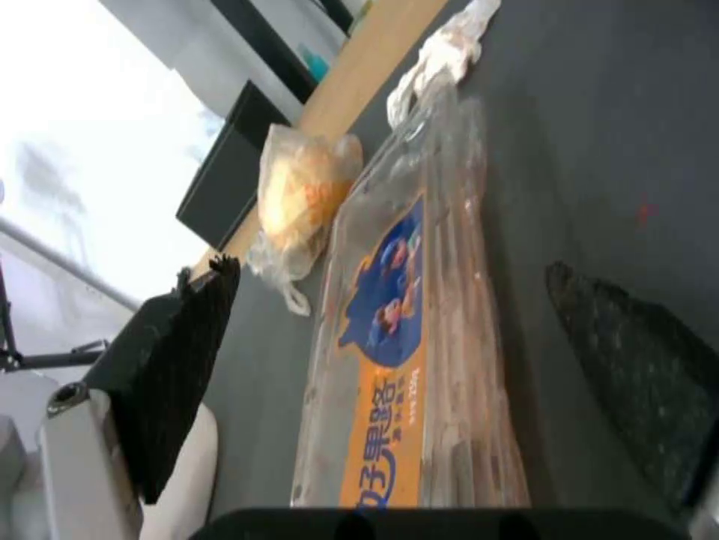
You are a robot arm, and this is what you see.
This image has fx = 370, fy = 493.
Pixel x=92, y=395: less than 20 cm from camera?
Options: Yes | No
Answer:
Yes
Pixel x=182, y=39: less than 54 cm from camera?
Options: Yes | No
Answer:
No
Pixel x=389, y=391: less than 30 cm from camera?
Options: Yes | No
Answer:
Yes
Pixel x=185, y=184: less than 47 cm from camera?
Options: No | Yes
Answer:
No
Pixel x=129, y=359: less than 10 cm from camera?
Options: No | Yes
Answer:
Yes
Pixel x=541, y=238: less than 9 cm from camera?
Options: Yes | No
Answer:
No
